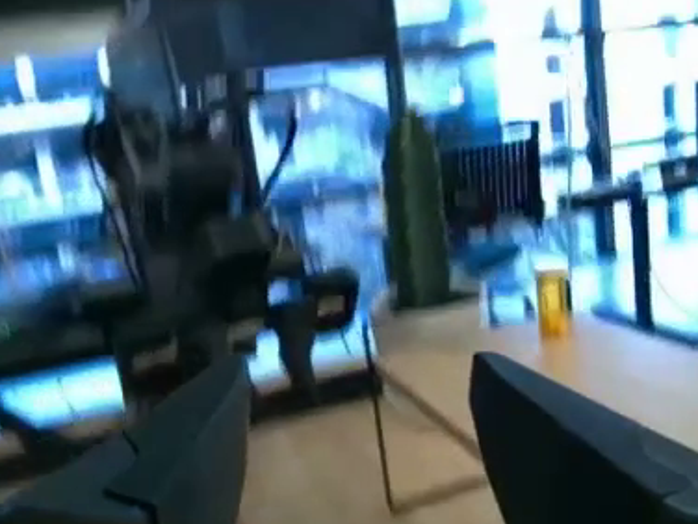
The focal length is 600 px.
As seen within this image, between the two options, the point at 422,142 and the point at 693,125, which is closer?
the point at 422,142

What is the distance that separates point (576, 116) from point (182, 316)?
4073 mm

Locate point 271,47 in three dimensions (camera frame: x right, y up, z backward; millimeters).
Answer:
(-419, 1156, -3244)

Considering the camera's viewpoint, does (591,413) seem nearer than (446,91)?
Yes

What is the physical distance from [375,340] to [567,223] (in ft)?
11.115

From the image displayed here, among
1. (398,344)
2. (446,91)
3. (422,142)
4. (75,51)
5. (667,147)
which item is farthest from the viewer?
(667,147)

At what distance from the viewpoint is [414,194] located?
64.6 centimetres

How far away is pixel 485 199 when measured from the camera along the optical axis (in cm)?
318.1

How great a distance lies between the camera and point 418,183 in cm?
64.4

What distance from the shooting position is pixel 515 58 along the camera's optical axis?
3814 mm

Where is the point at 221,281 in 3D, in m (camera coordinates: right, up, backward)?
(-0.096, -0.015, -0.447)

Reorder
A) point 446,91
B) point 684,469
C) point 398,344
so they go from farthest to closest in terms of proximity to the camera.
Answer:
1. point 446,91
2. point 398,344
3. point 684,469

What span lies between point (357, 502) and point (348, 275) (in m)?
0.219

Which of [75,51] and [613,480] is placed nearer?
[613,480]

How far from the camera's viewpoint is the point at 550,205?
11.578 ft

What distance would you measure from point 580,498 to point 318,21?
3.503 metres

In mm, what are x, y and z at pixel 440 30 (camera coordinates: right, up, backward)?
(538, 1368, -3619)

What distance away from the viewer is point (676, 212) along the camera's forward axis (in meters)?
4.379

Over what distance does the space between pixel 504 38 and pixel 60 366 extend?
11.447 feet

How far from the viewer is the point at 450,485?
22.13 inches

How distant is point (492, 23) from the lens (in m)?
3.729

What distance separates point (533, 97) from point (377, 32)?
44.88 inches

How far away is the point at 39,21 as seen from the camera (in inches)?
112.95
